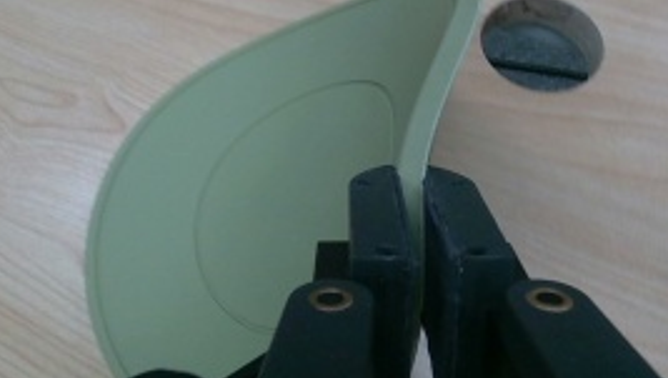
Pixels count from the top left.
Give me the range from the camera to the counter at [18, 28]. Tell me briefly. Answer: About 0.234 metres.
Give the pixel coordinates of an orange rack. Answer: I'd need a view that shows the orange rack, and this one doesn't.
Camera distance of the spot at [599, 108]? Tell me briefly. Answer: 0.203 metres, roughly.
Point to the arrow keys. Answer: I can't spot any arrow keys.
